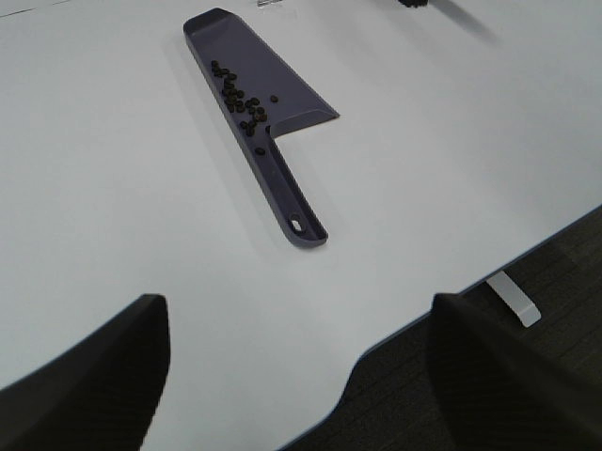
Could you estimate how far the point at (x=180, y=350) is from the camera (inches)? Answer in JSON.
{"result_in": 14.2}
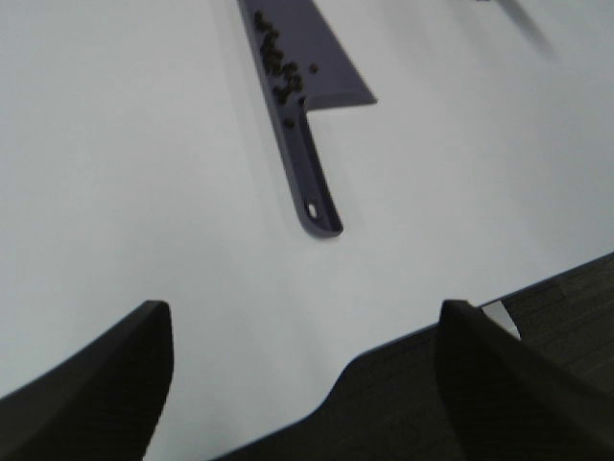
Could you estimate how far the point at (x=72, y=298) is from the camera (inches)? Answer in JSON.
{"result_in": 13.8}
